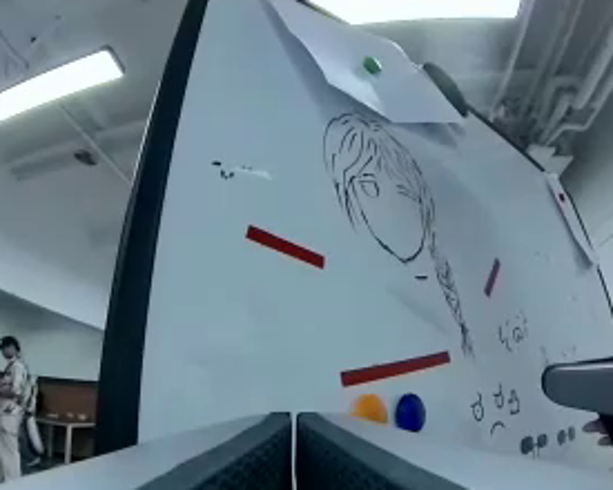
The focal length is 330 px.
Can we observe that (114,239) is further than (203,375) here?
Yes

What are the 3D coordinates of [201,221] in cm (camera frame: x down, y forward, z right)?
(-1.5, 20.9, -6.7)

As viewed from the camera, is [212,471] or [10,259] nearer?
[212,471]

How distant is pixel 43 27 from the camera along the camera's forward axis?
6.299ft

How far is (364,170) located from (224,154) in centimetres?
14.9

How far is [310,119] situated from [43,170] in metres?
4.171

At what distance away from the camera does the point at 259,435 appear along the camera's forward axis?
91 mm

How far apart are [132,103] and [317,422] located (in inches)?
133.18

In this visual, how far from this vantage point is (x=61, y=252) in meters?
3.460

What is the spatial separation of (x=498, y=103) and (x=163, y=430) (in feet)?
9.199

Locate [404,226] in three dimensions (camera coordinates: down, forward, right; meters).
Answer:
(-0.019, 0.330, 0.098)

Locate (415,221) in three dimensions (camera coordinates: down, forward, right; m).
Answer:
(-0.025, 0.345, 0.114)

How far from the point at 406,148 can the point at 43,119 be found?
11.887ft

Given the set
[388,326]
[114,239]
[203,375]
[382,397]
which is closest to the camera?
[203,375]

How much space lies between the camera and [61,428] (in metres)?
3.282

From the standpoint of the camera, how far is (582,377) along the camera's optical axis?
165 mm

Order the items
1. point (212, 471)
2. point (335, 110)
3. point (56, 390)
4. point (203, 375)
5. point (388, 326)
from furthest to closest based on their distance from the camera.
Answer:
point (56, 390) > point (335, 110) > point (388, 326) > point (203, 375) > point (212, 471)

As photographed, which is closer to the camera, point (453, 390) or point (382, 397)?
point (382, 397)

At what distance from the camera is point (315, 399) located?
200 mm

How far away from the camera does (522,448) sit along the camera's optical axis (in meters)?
0.300

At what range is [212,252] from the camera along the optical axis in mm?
205

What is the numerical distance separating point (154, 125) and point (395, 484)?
0.239 m

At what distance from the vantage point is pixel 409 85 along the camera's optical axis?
0.474m
